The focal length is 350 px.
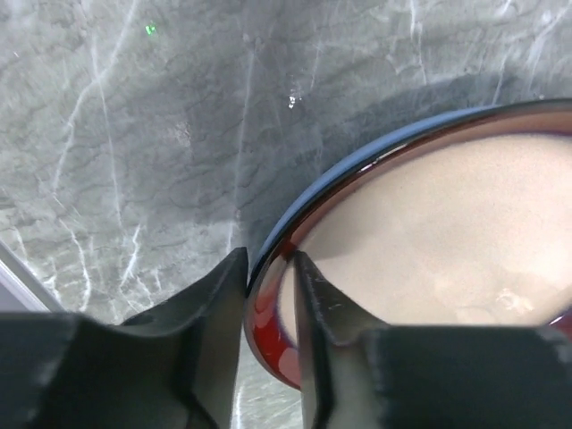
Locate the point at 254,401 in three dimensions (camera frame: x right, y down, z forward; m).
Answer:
(-0.023, 0.142, 0.267)

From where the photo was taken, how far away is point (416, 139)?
0.403 feet

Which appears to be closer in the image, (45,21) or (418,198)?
(45,21)

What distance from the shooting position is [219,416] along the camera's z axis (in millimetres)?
91

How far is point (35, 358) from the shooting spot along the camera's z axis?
0.103 ft

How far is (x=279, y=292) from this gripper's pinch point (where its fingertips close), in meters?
0.02

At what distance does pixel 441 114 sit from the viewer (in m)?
0.14

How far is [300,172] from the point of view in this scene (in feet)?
0.51

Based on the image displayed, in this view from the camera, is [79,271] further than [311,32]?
Yes

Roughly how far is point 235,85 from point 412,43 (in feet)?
0.23

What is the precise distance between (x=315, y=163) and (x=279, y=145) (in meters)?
0.02

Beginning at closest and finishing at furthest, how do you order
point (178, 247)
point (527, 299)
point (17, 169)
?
point (17, 169) < point (178, 247) < point (527, 299)

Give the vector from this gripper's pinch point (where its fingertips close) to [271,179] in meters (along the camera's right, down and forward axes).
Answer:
(0.000, -0.034, 0.007)

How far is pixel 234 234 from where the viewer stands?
0.565 ft

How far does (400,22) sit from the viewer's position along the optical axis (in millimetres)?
126

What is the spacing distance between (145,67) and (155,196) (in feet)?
0.18

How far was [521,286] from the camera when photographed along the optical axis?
0.616 feet

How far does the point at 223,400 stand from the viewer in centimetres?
9.7

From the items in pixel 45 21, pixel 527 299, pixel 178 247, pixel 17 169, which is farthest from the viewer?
pixel 527 299

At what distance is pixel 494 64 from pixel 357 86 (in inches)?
2.21

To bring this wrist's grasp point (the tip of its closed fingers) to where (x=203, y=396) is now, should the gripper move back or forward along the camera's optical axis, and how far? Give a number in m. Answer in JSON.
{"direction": "back", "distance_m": 0.076}

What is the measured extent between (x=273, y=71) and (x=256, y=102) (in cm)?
1.3

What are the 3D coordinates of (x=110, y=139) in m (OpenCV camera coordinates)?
(-0.069, -0.030, 0.138)

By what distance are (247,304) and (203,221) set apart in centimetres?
4.5

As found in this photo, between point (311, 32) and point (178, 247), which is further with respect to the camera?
point (178, 247)

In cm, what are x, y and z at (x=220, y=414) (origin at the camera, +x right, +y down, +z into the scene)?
(-1.7, 5.3, 9.3)

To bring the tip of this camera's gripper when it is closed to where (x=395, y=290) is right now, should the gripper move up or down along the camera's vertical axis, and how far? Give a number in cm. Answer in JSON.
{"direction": "down", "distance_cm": 2.1}
